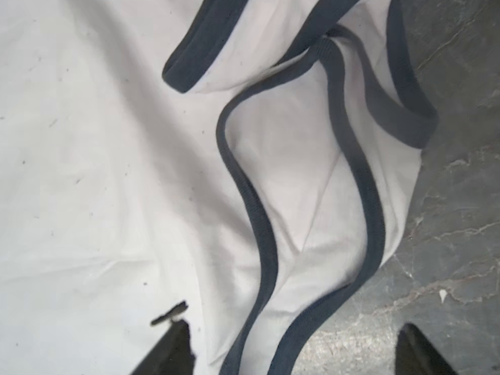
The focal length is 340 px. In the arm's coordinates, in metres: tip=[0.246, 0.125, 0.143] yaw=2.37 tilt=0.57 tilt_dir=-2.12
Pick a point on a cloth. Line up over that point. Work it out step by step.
Cloth: at (91, 75)
Spot straight below the gripper: (322, 242)
Gap right in the image ≈ -0.172 m
Gap up in the image ≈ 0.112 m
Image right, in the arm's axes = (cos(yaw), sin(yaw)) = (cos(2.37), sin(2.37)) = (-0.717, 0.697)
Image up, in the arm's axes = (-sin(yaw), cos(yaw)) = (-0.697, -0.717)
Move = gap right × image right + gap up × image up = -0.172 × (-0.717, 0.697) + 0.112 × (-0.697, -0.717) = (0.045, -0.200) m
Goal = tip + move = (0.246, 0.125) + (0.045, -0.200) = (0.291, -0.075) m
Distance to move = √(0.045² + (-0.200)²) = 0.205 m
Lined up already (within 0.02 m)? 0.205 ≥ 0.02, so no
